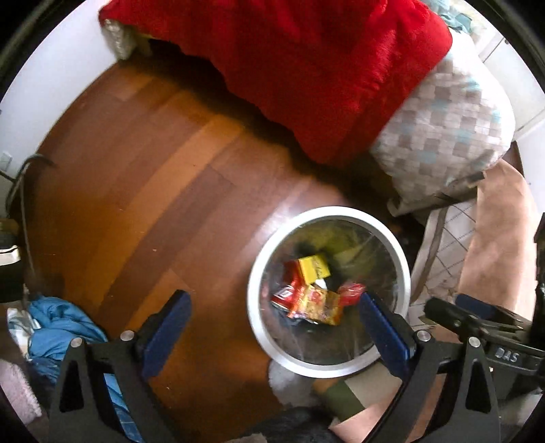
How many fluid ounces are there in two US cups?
Two US cups hold 16 US fluid ounces.
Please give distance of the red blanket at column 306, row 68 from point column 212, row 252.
Approximately 0.494 metres.
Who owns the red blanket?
The photo can't tell me who owns it.
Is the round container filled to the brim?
No, it's mostly empty.
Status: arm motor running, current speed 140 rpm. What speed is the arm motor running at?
The arm motor is running at 140 rpm.
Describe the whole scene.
A fisheye view looks down at a room with a reddish-brown wood floor and a bed draped in bright red fabric. A round white-rimmed container holding a few colorful wrappers sits in the middle, with blue cloth on the floor to the left. Dark gripper fingers reach in from the bottom of the view.
